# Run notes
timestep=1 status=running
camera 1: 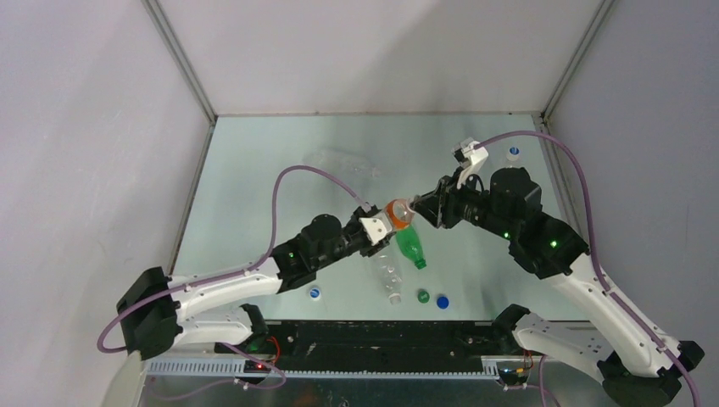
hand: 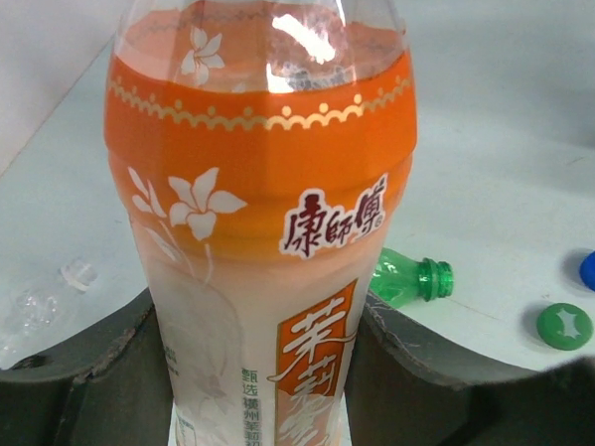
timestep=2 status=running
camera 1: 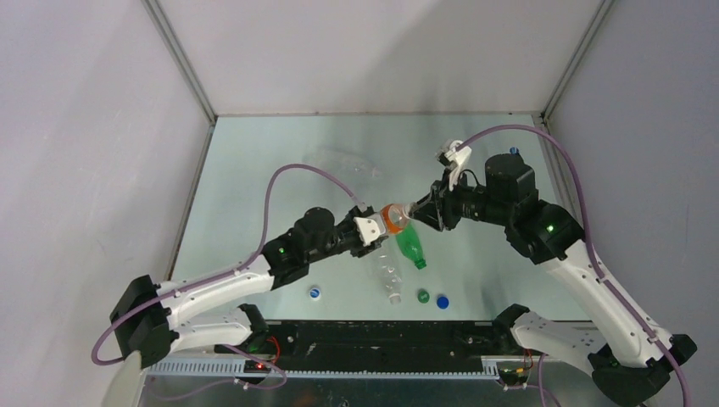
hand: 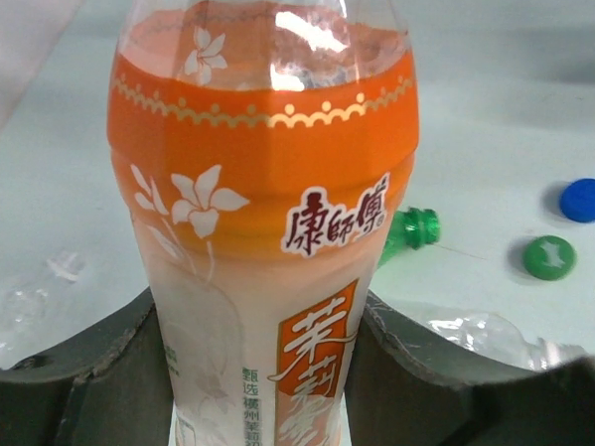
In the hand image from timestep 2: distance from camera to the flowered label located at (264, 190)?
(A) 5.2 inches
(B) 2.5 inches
(B) 2.5 inches
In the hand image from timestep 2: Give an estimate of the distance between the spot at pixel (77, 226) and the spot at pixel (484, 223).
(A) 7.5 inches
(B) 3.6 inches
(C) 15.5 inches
(C) 15.5 inches
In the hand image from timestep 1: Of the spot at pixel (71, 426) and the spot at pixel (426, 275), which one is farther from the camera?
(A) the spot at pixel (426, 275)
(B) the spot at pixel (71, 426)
(A) the spot at pixel (426, 275)
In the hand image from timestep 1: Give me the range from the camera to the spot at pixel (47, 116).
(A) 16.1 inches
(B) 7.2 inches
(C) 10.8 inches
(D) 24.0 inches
(D) 24.0 inches
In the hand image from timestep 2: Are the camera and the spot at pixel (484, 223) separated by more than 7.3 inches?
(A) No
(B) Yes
(B) Yes
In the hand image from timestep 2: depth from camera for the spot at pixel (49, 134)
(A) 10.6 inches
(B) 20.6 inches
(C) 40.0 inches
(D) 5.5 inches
(B) 20.6 inches
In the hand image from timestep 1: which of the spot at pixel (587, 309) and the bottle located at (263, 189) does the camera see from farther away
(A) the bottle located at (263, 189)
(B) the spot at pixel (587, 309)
(B) the spot at pixel (587, 309)
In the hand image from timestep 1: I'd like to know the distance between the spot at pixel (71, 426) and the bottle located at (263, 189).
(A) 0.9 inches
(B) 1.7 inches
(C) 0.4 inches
(B) 1.7 inches
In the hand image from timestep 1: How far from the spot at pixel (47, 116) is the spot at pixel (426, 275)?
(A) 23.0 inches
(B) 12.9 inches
(A) 23.0 inches
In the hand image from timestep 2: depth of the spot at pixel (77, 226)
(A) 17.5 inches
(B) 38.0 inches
(A) 17.5 inches
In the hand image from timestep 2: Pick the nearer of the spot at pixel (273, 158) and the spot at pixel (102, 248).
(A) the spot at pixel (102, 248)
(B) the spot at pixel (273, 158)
(B) the spot at pixel (273, 158)
